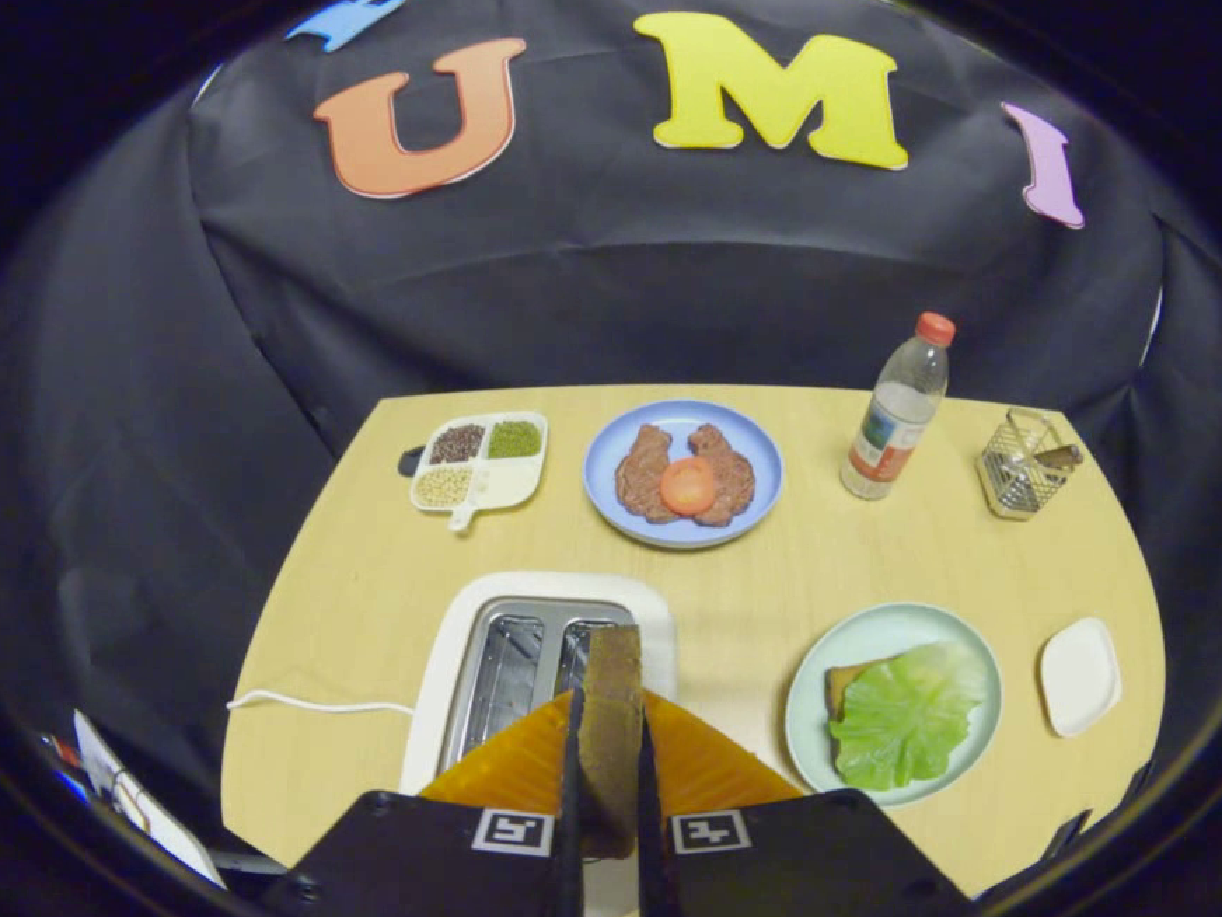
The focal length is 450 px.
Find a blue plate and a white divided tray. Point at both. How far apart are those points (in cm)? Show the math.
Blue plate: pixel (678, 414), depth ≈ 52.0 cm
White divided tray: pixel (505, 477), depth ≈ 47.8 cm
Difference in the image plane ≈ 21.2 cm
Depth difference = 52.0 - 47.8 = 4.2 cm
Total distance = sqrt(difference in the image plane^2 + depth difference^2) = sqrt(21.2^2 + 4.2^2) = 21.6 cm
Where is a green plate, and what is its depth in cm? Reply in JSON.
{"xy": [890, 627], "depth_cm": 31.9}
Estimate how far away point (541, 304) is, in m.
0.61
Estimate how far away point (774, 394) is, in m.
0.57
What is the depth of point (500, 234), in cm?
51.6
